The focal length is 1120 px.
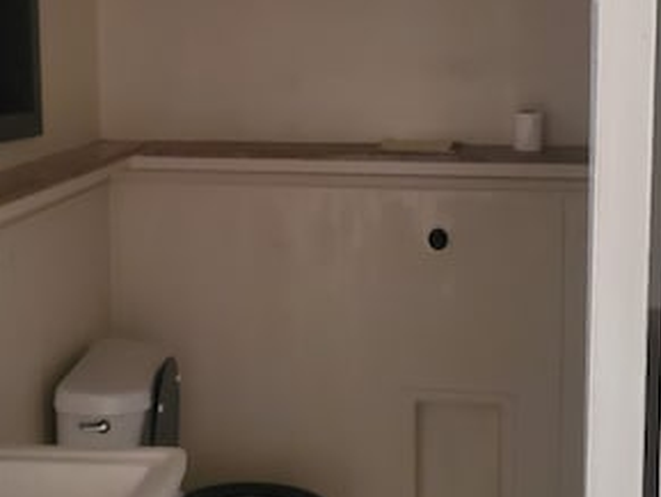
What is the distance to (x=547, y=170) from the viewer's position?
8.68 ft

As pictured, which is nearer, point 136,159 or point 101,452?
point 101,452

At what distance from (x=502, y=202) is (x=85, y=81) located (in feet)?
3.77

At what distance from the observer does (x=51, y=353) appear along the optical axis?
247 centimetres

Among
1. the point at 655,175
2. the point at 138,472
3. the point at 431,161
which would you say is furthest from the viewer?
the point at 431,161

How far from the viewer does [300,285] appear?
2.86 metres

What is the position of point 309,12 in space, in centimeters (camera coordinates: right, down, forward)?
(-5, -63, 296)

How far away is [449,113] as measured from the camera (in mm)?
2949

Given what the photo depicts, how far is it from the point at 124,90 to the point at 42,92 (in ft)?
1.44

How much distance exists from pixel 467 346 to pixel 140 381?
2.79 ft

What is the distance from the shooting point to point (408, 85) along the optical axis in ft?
9.69

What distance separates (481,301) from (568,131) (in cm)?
51

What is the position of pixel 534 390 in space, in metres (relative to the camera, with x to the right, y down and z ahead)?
(0.50, 0.35, 2.81)

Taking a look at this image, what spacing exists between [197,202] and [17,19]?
657 millimetres

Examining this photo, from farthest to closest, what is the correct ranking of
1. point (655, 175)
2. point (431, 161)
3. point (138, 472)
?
1. point (431, 161)
2. point (138, 472)
3. point (655, 175)

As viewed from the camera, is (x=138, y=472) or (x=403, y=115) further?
(x=403, y=115)

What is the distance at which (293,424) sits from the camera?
2926 millimetres

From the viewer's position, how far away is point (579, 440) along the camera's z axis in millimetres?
2756

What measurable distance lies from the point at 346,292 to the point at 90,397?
2.51 feet

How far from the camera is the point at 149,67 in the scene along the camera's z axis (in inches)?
120

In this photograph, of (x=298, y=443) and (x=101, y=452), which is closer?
(x=101, y=452)

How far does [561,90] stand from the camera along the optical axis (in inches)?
114

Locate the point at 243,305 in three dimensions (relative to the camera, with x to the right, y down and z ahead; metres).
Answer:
(-0.23, 0.15, 2.90)
